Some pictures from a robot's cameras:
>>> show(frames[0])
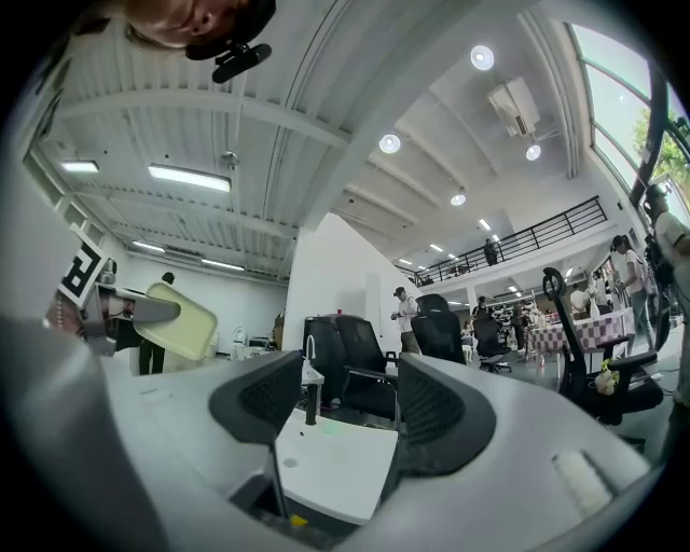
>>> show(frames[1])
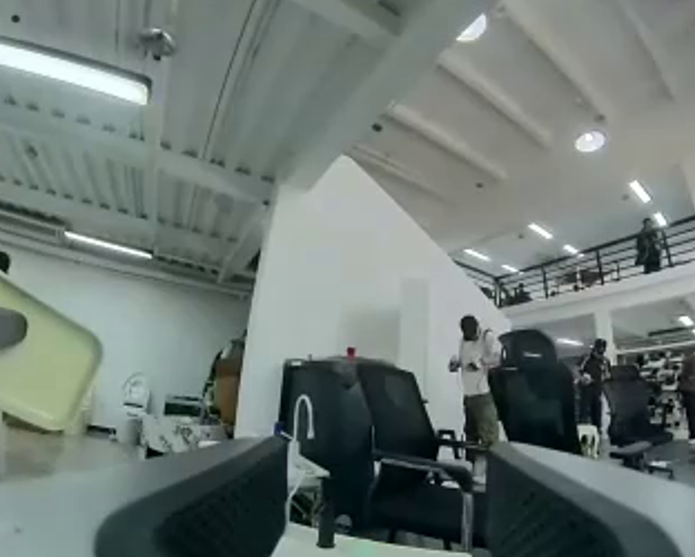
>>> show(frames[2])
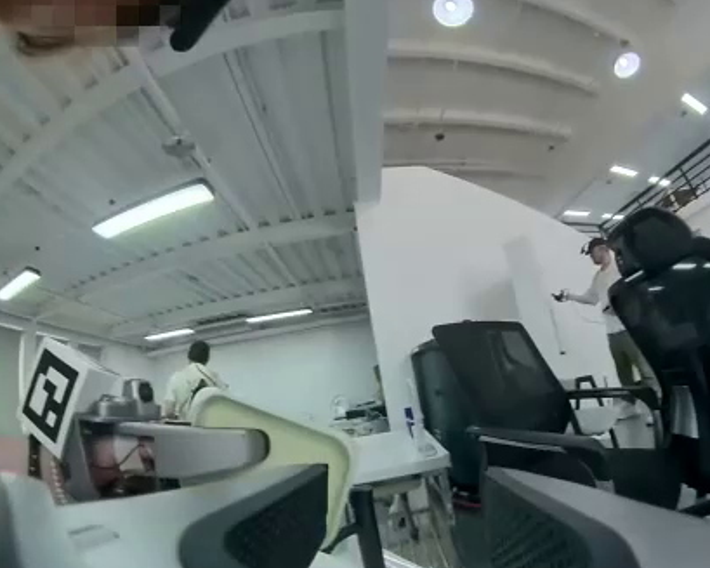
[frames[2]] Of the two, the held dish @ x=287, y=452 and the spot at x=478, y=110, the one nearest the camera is the held dish @ x=287, y=452.
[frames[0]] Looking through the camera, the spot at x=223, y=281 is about 14.0 ft away.
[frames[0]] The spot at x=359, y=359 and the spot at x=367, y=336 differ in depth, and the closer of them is the spot at x=359, y=359.
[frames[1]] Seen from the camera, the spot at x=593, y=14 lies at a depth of 10.6 ft.
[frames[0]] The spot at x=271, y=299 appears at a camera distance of 15.9 ft.
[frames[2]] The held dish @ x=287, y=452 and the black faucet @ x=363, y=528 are 1.0 ft apart.
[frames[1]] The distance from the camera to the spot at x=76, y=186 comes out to 10.6 ft.
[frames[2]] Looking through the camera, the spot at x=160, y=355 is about 15.7 ft away.
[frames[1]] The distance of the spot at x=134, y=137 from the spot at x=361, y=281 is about 8.1 ft.
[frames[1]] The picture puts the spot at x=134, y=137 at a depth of 8.0 ft.
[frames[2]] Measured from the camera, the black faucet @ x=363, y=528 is 1.0 ft away.
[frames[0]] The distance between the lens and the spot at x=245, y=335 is 13.6 ft.
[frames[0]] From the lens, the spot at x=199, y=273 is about 12.8 ft away.
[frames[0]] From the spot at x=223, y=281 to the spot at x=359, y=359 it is 16.6 ft.
